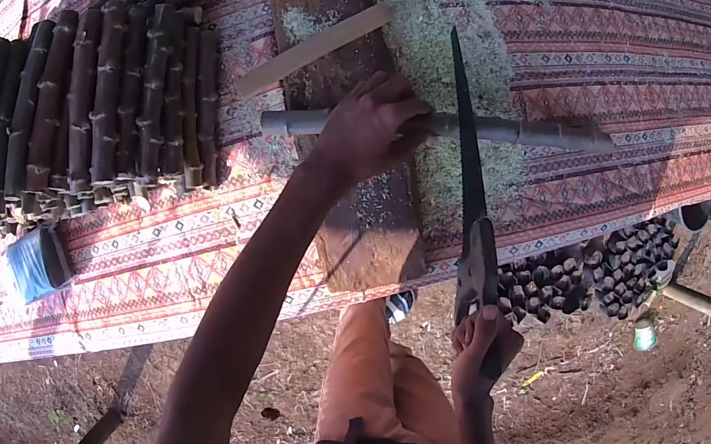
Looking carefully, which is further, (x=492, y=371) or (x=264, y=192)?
(x=264, y=192)

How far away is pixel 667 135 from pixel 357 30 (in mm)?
523

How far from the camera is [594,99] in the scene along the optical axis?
0.447 meters

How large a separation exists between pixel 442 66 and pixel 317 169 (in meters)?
0.217

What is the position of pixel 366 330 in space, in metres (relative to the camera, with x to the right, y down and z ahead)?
(0.021, 0.216, 0.730)

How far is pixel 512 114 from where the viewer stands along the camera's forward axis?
0.450 metres

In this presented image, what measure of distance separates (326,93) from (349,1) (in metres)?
0.125

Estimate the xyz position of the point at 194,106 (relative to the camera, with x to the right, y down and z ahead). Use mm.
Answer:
(-197, -142, 416)

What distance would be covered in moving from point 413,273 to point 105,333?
482 mm

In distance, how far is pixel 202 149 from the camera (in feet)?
1.419

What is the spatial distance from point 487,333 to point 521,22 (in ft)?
1.349

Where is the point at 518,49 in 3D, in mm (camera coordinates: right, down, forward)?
(218, -237, 437)

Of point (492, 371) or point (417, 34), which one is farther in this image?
point (417, 34)

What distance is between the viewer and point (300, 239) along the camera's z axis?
0.341 meters

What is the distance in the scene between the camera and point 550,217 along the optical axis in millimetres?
467

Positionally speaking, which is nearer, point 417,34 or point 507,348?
point 507,348

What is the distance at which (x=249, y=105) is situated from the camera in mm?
449

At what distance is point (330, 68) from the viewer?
42.0cm

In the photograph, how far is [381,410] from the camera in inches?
22.95

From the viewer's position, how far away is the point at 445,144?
0.449 m

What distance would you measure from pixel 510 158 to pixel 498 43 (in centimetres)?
15.8
